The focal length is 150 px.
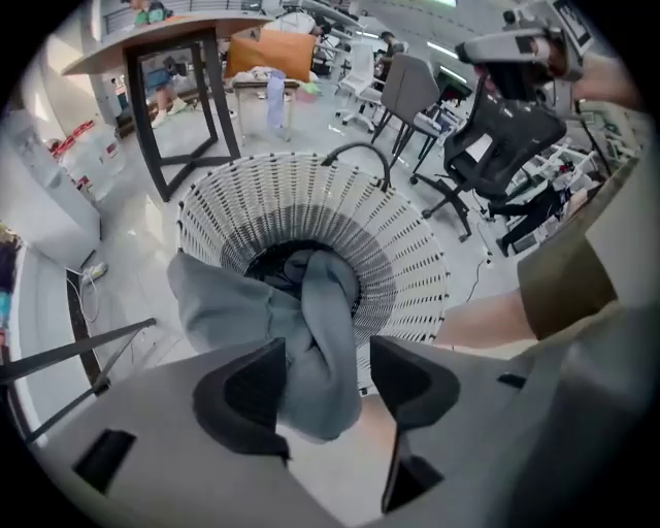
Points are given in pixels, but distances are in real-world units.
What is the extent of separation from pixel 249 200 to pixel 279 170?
0.295ft

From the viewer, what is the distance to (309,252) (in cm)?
52.4

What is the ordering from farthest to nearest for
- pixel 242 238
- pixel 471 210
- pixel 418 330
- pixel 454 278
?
1. pixel 471 210
2. pixel 454 278
3. pixel 242 238
4. pixel 418 330

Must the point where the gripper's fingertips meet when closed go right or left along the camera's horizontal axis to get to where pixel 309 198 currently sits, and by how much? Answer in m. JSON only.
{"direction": "left", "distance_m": 0.057}

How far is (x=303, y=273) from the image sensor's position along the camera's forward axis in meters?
0.509

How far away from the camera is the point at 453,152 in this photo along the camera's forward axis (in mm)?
659

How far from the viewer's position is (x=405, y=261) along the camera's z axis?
0.333 m

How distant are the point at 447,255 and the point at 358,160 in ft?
3.051

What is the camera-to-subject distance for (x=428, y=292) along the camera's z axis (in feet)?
0.869

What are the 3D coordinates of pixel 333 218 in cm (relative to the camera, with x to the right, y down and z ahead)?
(1.0, -12.1, 40.7)

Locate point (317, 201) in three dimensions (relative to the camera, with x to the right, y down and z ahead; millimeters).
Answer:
(-32, -152, 367)

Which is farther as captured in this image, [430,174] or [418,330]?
[430,174]

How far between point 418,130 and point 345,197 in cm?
100.3

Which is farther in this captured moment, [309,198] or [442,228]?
[442,228]

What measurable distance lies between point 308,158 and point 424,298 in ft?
1.146

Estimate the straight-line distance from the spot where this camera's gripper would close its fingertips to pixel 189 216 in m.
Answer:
0.272

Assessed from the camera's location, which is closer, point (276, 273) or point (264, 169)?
point (264, 169)

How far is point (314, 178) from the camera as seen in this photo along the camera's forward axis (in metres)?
0.309

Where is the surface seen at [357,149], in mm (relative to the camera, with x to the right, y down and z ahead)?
(231, -970, 1133)

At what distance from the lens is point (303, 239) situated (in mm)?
492

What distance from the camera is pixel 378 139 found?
136.5cm

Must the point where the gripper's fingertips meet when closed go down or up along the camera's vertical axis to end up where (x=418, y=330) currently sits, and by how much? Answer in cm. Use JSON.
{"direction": "down", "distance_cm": 5.6}

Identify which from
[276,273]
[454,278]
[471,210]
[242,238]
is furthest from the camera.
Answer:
[471,210]

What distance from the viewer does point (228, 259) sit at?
0.332m

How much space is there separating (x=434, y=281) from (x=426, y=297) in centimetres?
3.6

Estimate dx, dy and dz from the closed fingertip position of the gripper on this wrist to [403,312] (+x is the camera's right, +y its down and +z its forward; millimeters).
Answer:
(141, 48, 179)

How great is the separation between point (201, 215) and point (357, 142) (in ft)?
1.009
